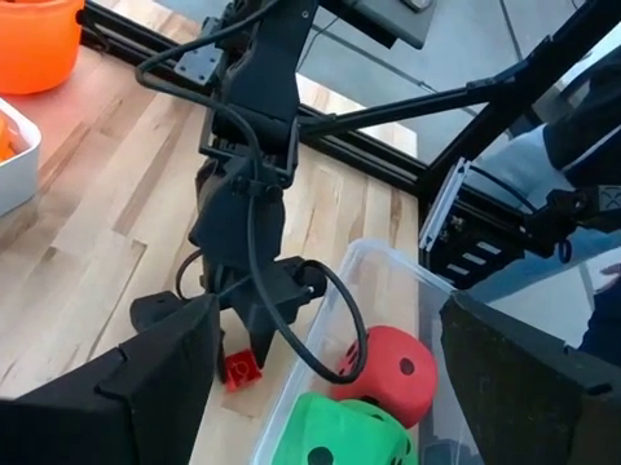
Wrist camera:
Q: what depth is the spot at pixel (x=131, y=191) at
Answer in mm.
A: 491 mm.
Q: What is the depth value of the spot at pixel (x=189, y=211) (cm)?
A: 51.2 cm.
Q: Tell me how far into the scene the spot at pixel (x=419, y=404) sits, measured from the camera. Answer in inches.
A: 15.8 in.
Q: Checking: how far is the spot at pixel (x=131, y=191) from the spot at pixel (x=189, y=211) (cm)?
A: 7.1 cm.
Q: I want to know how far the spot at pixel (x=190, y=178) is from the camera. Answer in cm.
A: 54.1 cm.
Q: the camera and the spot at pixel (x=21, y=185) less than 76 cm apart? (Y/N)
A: Y.
